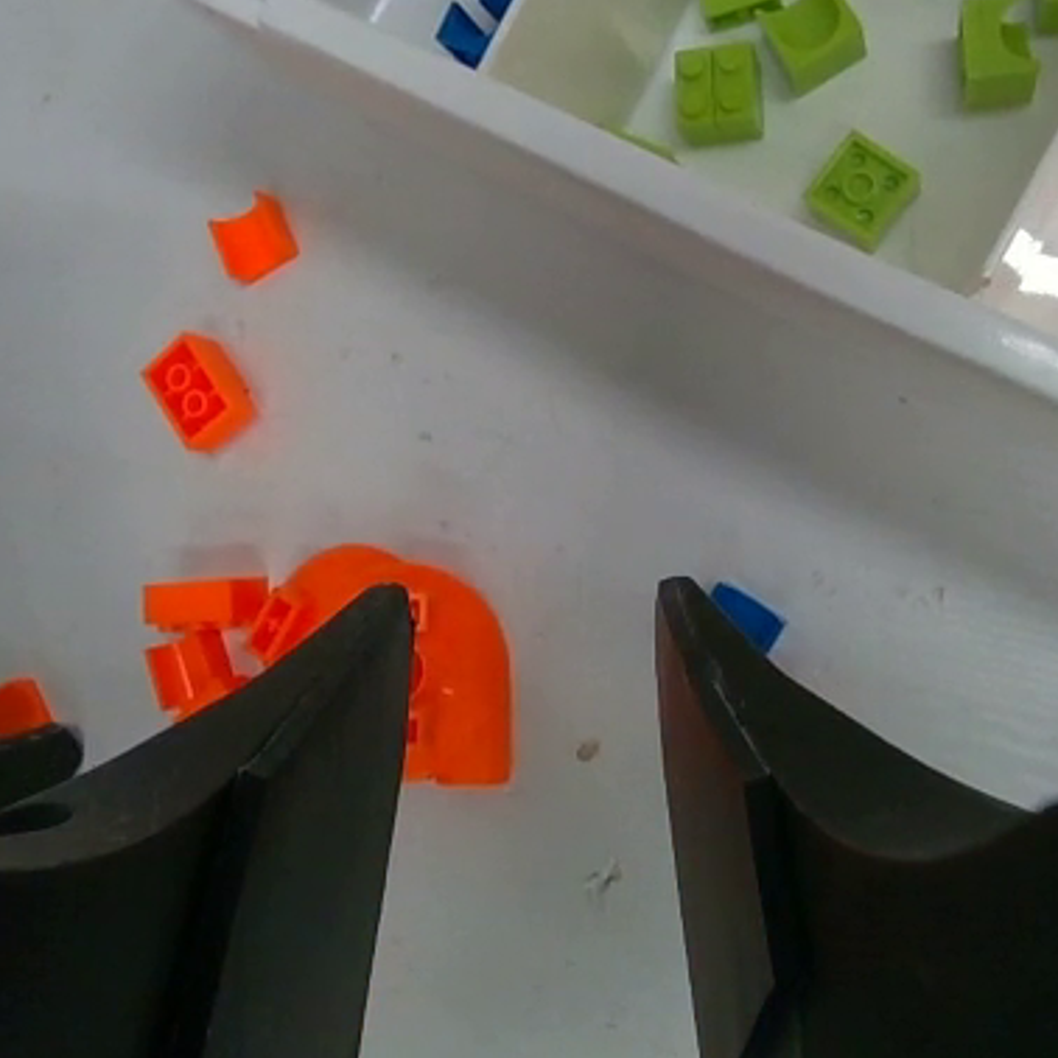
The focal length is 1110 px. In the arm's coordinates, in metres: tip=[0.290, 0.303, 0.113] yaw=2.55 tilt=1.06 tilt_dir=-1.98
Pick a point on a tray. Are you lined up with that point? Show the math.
Tray: at (513, 124)
Where the gripper would land if it went straight down: (678, 614)
Gap right in the image ≈ 0.002 m
Gap up in the image ≈ 0.063 m
Image right, in the arm's axes = (cos(yaw), sin(yaw)) = (cos(2.55), sin(2.55)) = (-0.830, 0.558)
Image up, in the arm's axes = (-sin(yaw), cos(yaw)) = (-0.558, -0.830)
Move = gap right × image right + gap up × image up = 0.002 × (-0.830, 0.558) + 0.063 × (-0.558, -0.830) = (-0.037, -0.051) m
Goal = tip + move = (0.290, 0.303) + (-0.037, -0.051) = (0.253, 0.252) m
Distance to move = √((-0.037)² + (-0.051)²) = 0.063 m
Lined up (within 0.02 m)? 0.063 ≥ 0.02, so no
